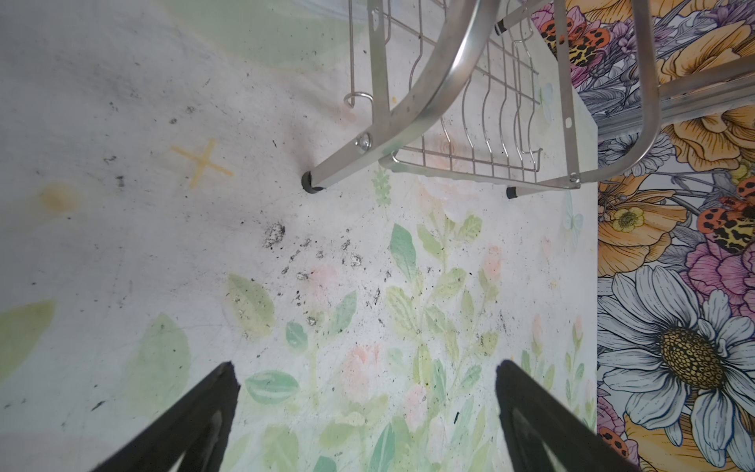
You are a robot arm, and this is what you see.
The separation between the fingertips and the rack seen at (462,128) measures 30.6 cm.
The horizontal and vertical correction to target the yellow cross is 9.8 cm to the left and 5.0 cm up.
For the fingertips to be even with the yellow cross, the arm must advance 10.1 cm.
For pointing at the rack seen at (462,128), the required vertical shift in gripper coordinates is up.
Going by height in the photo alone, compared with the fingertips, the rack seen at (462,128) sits higher.
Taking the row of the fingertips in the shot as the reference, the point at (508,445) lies below it.
